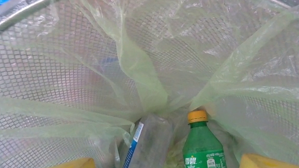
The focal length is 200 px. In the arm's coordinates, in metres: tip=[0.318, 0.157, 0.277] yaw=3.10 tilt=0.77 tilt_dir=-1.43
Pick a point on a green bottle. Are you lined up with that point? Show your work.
Green bottle: at (206, 164)
Where the gripper would land if it went straight down: (192, 157)
Offset right in the image ≈ 0.018 m
Offset up in the image ≈ -0.009 m
Image right, in the arm's axes = (cos(yaw), sin(yaw)) = (cos(3.10), sin(3.10)) = (-0.999, 0.042)
Image up, in the arm's axes = (-sin(yaw), cos(yaw)) = (-0.042, -0.999)
Move = offset right × image right + offset up × image up = 0.018 × (-0.999, 0.042) + (-0.009) × (-0.042, -0.999) = (-0.018, 0.010) m
Target = tip + move = (0.318, 0.157) + (-0.018, 0.010) = (0.300, 0.167) m
Length of the move = √((-0.018)² + 0.010²) = 0.021 m
Lined up (within 0.02 m)? 0.021 ≥ 0.02, so no
